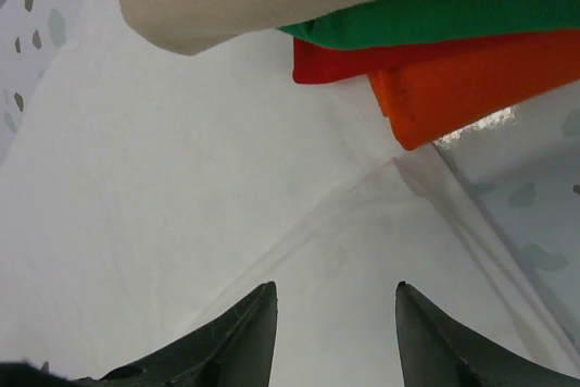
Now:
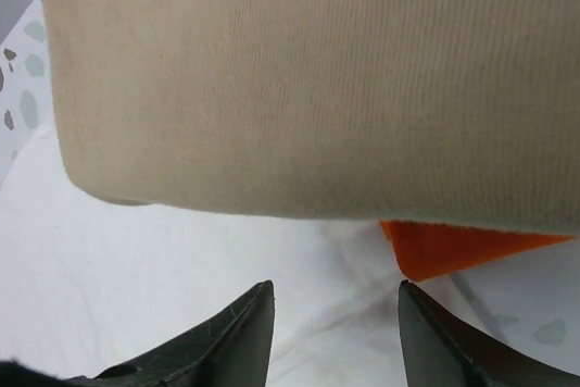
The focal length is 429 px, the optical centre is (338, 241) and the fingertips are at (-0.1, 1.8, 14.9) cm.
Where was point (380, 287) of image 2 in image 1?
[375, 164]
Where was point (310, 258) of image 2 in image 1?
[314, 142]
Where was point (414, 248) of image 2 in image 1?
[406, 112]
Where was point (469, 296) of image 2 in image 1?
[454, 168]
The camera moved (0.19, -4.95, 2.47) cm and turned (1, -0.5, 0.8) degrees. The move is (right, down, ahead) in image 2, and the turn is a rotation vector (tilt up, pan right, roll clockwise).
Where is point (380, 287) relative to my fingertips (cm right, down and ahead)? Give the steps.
Same point in image 1: (375, 164)
Lens distortion: small
With the camera's turn undone = (375, 164) rotated by (-1, 0.5, -0.8) degrees = (378, 171)
Disparity in y = 171 - 287 = -116 px
Pixels from centre = 171 - 241 = -70 px
Depth = (focal length * move down - pixels from centre * move ahead) / disparity = (429 * (-4.95) - (-70) * 2.47) / (-116) = (-2123.55 - (-172.9)) / (-116) = -1950.65 / (-116) = 16.8 cm
Right of the camera = (x - centre x) * depth / focal length = (380 - 338) * 16.8 / 429 = 1.6 cm
Down from the camera = (y - centre y) * depth / focal length = (287 - 241) * 16.8 / 429 = 1.8 cm
Offset = (right, down, depth) - fingertips = (1.6, 1.8, 16.8) - (-0.1, 1.8, 14.9) = (1.7, 0.0, 1.9) cm
Between the fingers? maybe
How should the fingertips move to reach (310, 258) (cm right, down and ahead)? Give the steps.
Same point in image 1: (314, 142)
Lens distortion: small
With the camera's turn undone = (314, 142) rotated by (-1, 0.5, -0.8) degrees = (317, 150)
Disparity in y = 150 - 258 = -108 px
Pixels from centre = 150 - 241 = -91 px
Depth = (focal length * move down - pixels from centre * move ahead) / disparity = (429 * (-4.95) - (-91) * 2.47) / (-108) = (-2123.55 - (-224.77)) / (-108) = -1898.78 / (-108) = 17.6 cm
Right of the camera = (x - centre x) * depth / focal length = (310 - 338) * 17.6 / 429 = -1.1 cm
Down from the camera = (y - centre y) * depth / focal length = (258 - 241) * 17.6 / 429 = 0.7 cm
Offset = (right, down, depth) - fingertips = (-1.1, 0.7, 17.6) - (-0.1, 1.8, 14.9) = (-1.0, -1.1, 2.7) cm
Between the fingers? no
